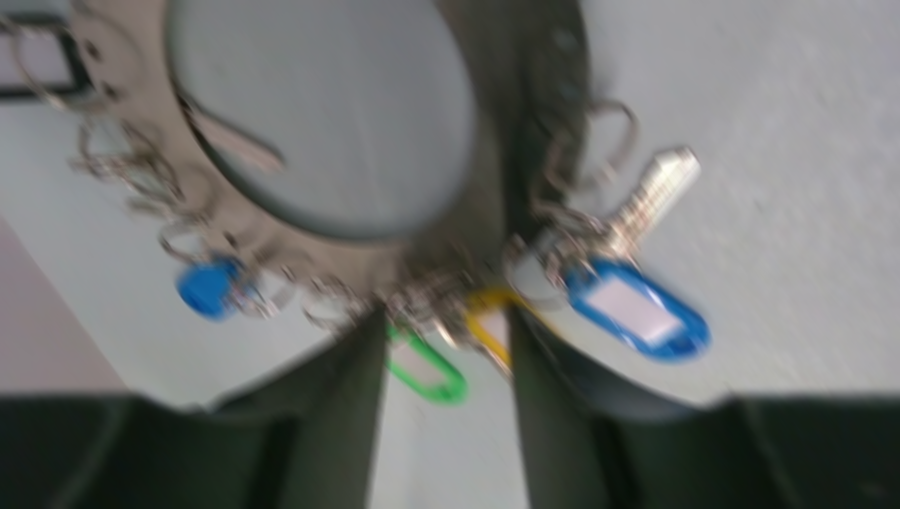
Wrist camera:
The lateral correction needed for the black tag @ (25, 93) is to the left.
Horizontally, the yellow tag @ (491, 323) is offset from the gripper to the right.
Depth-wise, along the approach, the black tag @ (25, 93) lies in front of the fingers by 53 millimetres.
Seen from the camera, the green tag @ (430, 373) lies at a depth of 185 millimetres.
